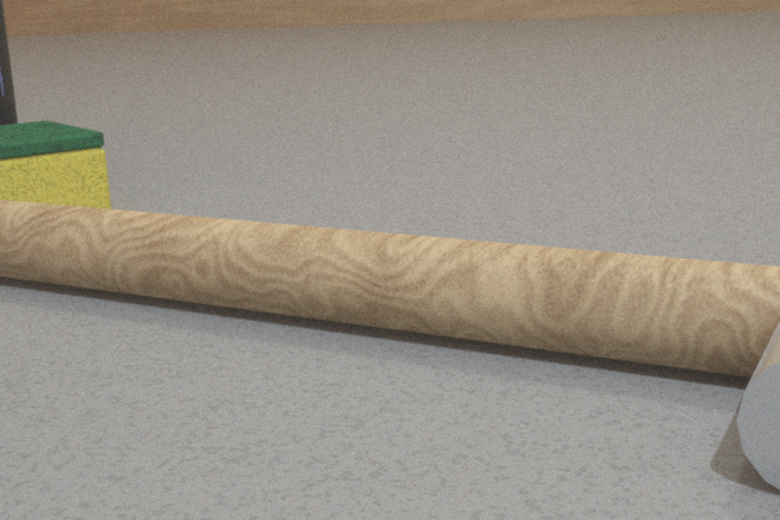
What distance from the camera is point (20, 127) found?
0.444 meters

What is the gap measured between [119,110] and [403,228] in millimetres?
507

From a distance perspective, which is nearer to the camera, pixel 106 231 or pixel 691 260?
pixel 691 260

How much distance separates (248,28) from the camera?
2664 millimetres

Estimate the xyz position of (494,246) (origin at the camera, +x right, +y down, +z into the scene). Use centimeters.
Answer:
(2.5, -0.3, 25.1)

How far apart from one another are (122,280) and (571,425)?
0.484ft

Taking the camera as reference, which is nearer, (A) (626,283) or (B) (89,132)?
(A) (626,283)

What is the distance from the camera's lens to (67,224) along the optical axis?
307 millimetres

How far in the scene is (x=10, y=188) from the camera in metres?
0.397

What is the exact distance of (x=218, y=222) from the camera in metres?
0.289

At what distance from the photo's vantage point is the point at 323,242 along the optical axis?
268mm

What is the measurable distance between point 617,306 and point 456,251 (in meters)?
0.043

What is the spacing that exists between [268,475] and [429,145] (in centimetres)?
41.2

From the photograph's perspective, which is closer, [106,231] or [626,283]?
[626,283]

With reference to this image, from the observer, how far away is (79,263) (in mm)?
304

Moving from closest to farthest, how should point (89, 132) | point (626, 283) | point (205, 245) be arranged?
point (626, 283) → point (205, 245) → point (89, 132)

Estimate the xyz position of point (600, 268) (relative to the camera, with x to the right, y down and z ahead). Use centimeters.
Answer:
(4.8, 0.2, 23.4)

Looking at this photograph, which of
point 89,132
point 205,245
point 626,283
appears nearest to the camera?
point 626,283

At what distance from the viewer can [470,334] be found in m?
0.251

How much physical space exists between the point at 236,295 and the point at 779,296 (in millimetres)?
139

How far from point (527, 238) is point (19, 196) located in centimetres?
19.6

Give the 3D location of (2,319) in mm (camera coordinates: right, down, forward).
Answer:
(-110, 17, 293)

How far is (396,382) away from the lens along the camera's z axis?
0.773 ft
